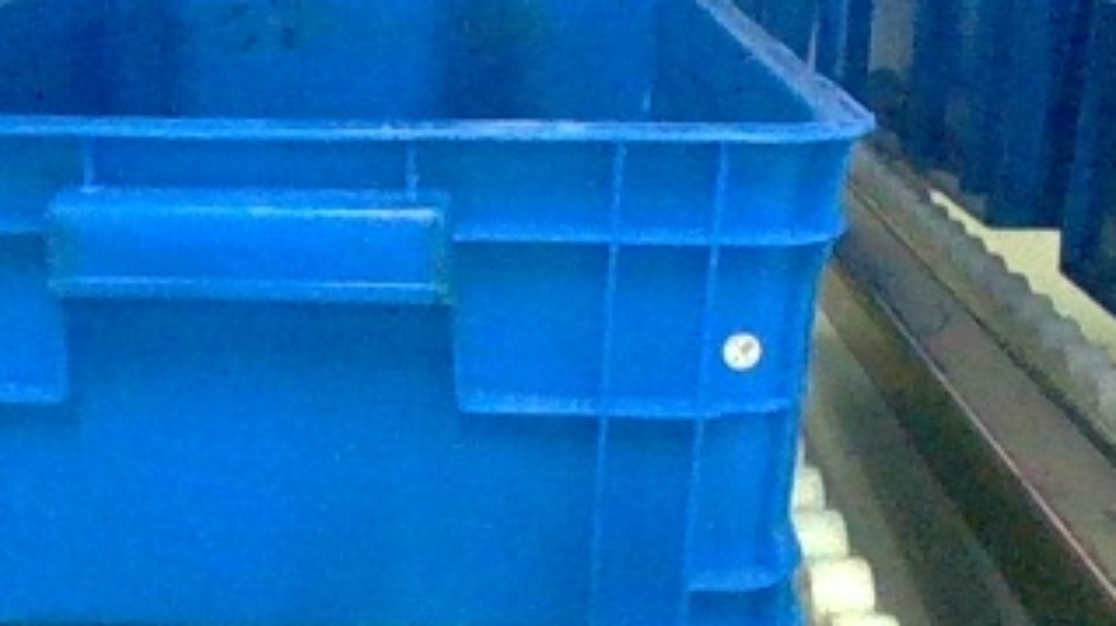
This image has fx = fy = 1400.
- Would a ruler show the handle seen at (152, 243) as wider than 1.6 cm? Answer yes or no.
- yes
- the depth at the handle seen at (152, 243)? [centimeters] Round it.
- It's about 36 cm away.
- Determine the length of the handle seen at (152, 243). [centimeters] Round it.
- close to 10 cm
